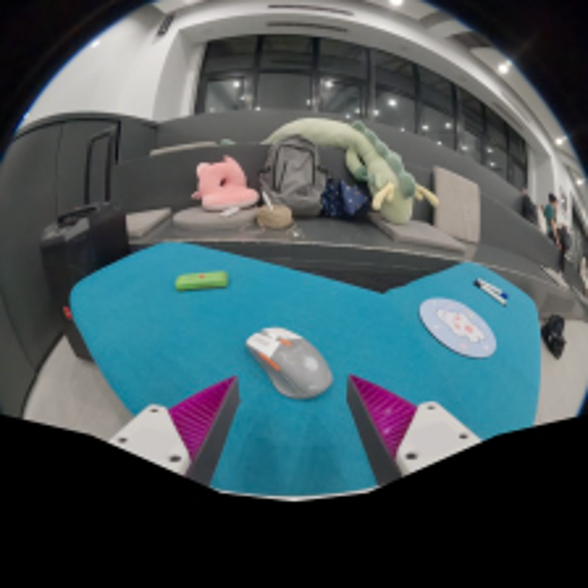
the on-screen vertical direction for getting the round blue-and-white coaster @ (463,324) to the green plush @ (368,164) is up
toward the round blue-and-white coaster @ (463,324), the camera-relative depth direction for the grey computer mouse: farther
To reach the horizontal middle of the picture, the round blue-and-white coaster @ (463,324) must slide left.
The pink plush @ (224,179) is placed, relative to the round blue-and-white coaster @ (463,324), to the left in this shot.
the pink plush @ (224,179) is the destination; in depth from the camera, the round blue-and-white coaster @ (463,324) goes farther
